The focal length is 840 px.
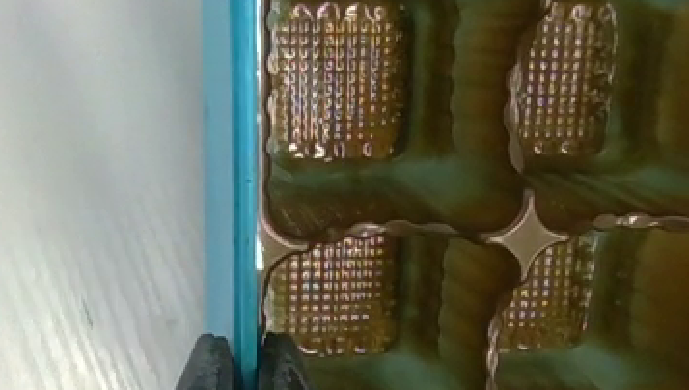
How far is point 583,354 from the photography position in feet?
0.599

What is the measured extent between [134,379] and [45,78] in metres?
0.077

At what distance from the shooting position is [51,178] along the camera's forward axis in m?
0.198

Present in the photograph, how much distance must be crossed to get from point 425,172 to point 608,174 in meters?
0.039

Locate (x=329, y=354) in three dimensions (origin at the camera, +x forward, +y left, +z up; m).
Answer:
(0.171, 0.004, -0.033)

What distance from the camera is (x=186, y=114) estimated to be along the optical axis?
0.201 m

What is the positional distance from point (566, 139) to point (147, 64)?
0.320ft

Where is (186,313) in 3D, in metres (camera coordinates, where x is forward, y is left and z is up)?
(0.202, 0.039, -0.029)

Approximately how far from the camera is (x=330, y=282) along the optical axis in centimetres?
17.1

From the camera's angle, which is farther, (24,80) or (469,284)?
(24,80)

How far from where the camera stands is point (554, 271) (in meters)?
0.181

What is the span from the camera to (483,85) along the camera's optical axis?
0.174m

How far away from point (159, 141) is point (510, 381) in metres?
0.098

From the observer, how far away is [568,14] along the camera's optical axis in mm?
176

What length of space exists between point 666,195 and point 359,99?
0.068 meters

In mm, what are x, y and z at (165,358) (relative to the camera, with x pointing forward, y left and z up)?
(202, 45, -40)

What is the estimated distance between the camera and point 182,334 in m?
0.202

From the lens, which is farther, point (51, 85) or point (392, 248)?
point (51, 85)

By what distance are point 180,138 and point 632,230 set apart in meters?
0.104

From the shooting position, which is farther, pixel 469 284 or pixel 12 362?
pixel 12 362

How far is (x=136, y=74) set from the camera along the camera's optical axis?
7.86 inches
